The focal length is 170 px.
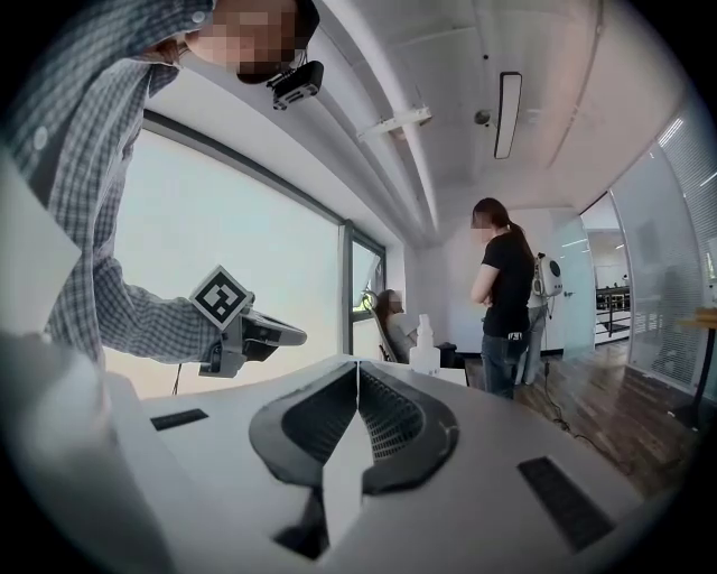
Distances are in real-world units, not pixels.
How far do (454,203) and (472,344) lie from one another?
8.591 feet

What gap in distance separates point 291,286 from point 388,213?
128.9 cm

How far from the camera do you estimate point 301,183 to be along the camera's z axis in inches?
39.51

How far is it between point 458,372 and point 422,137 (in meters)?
1.330

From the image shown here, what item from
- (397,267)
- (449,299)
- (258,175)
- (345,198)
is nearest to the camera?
(258,175)

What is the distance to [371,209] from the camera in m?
1.377

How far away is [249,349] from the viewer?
24.2cm

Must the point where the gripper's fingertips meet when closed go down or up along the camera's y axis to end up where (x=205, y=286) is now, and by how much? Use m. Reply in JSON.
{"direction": "up", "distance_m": 0.049}

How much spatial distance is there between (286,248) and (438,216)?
5.860ft

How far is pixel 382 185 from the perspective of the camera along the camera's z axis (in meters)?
1.381

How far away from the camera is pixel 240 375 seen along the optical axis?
0.748m

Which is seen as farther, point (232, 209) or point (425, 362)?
point (232, 209)

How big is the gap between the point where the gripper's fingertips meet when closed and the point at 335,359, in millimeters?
768

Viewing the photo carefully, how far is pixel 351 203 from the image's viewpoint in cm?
126.1

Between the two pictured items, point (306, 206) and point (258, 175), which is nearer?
point (258, 175)

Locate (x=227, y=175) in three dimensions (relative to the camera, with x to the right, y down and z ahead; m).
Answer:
(-0.752, -0.617, 0.726)

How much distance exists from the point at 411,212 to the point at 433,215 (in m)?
0.307

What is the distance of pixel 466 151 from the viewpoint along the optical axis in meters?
2.030

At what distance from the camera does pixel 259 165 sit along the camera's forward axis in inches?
31.60

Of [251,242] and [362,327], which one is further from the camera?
[362,327]

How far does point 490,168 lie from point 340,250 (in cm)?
318.5

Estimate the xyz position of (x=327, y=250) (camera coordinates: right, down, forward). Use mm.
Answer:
(-280, -287, 1442)

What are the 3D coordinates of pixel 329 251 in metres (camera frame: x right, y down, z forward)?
(-0.265, -0.281, 1.464)

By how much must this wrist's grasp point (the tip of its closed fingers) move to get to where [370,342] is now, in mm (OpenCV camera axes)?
(130, 661, 1892)

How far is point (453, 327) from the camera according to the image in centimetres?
266.7

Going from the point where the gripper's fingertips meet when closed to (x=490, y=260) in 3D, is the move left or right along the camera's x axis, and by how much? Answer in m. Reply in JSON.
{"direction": "right", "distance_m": 0.665}

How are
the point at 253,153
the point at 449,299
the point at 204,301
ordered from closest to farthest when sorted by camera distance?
1. the point at 204,301
2. the point at 253,153
3. the point at 449,299
